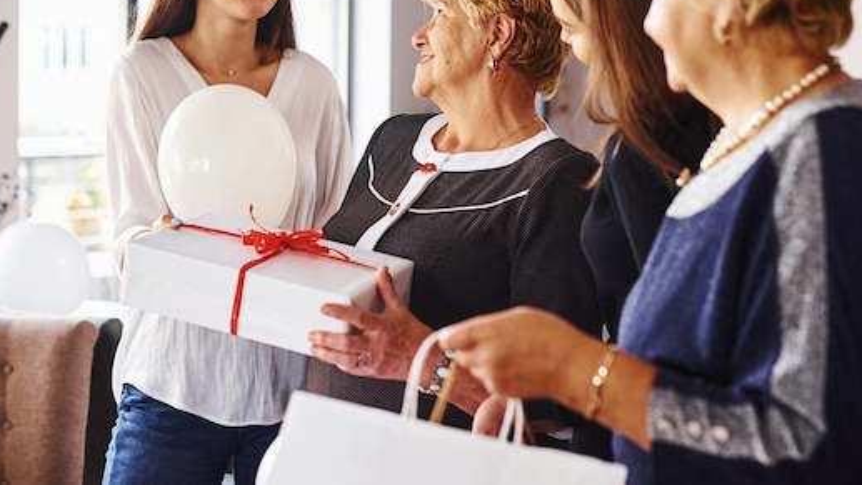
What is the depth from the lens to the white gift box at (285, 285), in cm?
136.0
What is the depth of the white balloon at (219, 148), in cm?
165.7
